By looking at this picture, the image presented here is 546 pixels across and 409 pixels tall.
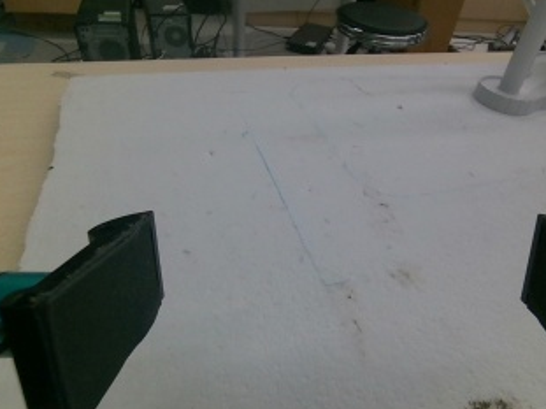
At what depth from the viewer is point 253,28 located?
214.5 cm

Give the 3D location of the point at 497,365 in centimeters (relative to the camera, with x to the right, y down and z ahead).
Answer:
(9.9, 7.1, 15.9)

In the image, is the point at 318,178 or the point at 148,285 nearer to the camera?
the point at 148,285

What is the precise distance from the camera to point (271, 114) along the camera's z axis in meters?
0.314

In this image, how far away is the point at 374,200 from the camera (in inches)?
9.43

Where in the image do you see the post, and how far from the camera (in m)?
[534,44], 0.324 m

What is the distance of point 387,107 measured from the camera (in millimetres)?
341

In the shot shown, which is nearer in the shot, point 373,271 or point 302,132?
point 373,271

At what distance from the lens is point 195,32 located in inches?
79.52

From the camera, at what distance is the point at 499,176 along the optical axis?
0.887 ft

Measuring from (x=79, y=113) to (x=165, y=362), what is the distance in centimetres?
21.8

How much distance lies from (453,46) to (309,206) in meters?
2.404

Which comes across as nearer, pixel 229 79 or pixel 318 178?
pixel 318 178

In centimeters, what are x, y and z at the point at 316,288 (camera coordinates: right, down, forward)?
(2.2, 4.2, 18.7)

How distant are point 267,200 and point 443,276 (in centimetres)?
10.9

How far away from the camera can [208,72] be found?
369 millimetres

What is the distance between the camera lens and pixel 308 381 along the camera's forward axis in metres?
0.152

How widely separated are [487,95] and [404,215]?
210 millimetres
